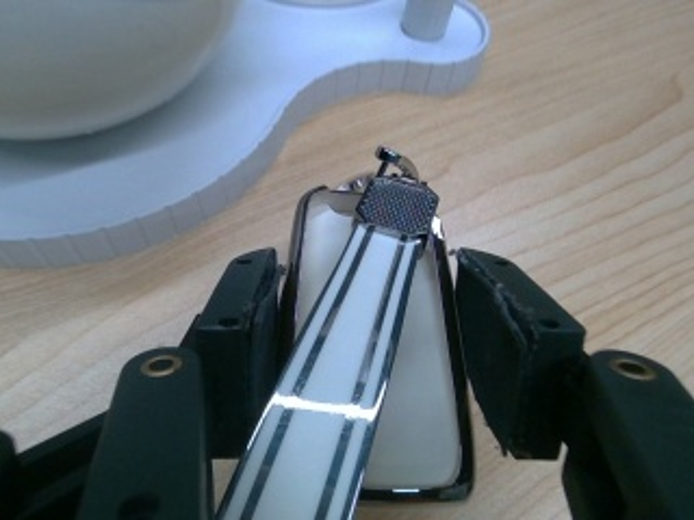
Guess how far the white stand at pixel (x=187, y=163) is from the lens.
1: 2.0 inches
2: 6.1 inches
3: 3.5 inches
2

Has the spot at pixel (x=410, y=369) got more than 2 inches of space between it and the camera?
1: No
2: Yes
2

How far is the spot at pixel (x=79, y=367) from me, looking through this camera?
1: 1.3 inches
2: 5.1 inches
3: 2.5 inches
2

